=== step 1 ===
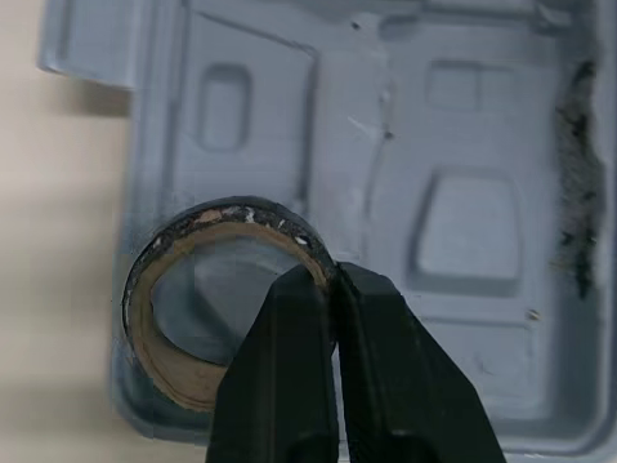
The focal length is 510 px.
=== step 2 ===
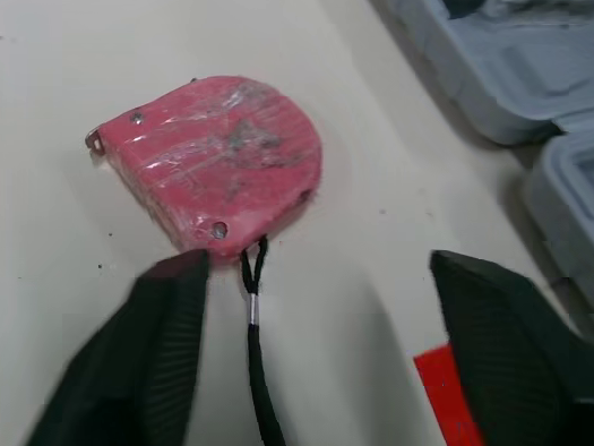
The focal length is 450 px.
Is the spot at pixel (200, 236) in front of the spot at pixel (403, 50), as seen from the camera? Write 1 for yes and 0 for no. 1
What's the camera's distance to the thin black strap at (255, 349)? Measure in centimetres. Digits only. 11.3
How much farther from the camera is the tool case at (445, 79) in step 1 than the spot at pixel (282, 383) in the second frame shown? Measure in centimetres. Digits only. 2.5
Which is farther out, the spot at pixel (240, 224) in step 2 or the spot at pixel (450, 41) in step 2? spot at pixel (450, 41) in step 2
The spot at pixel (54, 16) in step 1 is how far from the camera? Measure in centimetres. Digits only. 11.3
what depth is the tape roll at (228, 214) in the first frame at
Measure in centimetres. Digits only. 10.3
